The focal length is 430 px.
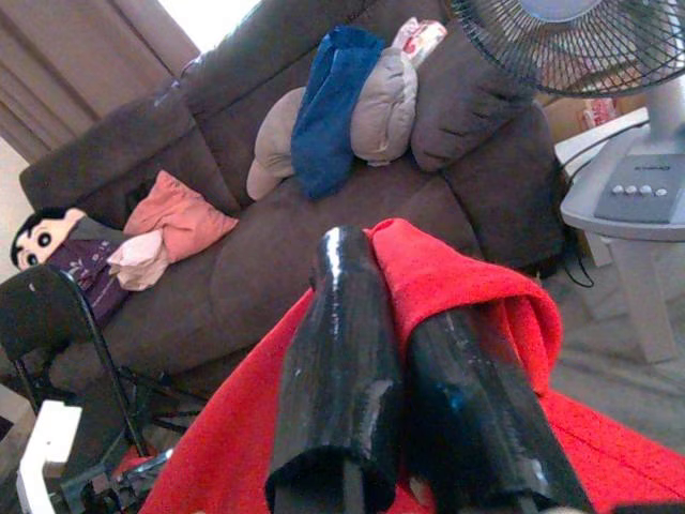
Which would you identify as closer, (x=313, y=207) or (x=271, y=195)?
(x=313, y=207)

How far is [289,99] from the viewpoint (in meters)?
1.168

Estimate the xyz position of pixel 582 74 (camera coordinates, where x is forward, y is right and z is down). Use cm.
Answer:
(50.0, 28.3, -20.3)

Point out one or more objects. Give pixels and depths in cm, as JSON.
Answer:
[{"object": "pink cloth", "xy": [177, 214], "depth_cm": 130.6}, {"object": "cartoon doll", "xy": [49, 246], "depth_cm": 141.3}]

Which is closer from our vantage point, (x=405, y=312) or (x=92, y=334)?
(x=405, y=312)

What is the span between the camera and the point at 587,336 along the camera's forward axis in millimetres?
848

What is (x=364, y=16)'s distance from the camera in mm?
1159

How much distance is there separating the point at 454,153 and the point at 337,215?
282mm

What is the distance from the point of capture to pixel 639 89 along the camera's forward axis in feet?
1.584

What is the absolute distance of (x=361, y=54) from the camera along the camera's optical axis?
2.946ft

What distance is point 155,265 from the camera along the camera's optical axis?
1279 millimetres

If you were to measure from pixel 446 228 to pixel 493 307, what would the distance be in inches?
33.51

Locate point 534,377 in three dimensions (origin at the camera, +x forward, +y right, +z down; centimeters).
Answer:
(6.9, 3.1, 2.1)

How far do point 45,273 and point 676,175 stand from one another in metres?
1.229

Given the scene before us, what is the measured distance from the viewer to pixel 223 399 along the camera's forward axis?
93 millimetres

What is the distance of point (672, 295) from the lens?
2.639ft

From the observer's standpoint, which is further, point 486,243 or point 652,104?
point 486,243

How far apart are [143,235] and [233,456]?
4.471 ft
